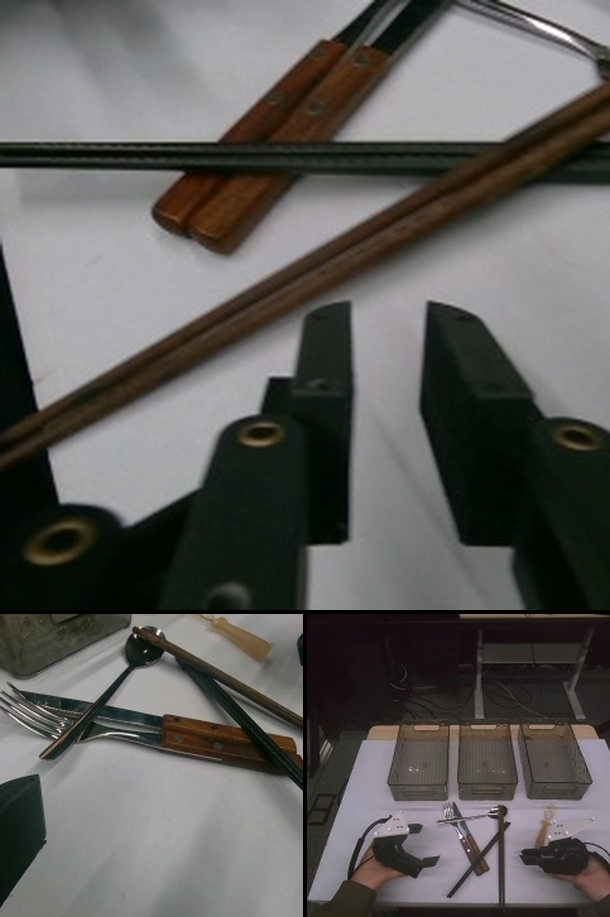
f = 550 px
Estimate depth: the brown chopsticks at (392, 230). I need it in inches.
Close to 6.1 in.
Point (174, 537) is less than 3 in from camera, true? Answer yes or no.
Yes
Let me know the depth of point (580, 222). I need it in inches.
Close to 5.9 in.
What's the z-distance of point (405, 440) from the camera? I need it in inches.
5.2 in or so.
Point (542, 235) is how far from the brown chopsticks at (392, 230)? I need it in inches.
It's about 1.7 in.
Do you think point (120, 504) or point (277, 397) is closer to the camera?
It's point (277, 397).
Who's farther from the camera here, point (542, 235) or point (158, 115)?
Point (158, 115), by depth.
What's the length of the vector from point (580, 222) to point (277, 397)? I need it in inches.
Estimated: 4.4 in.
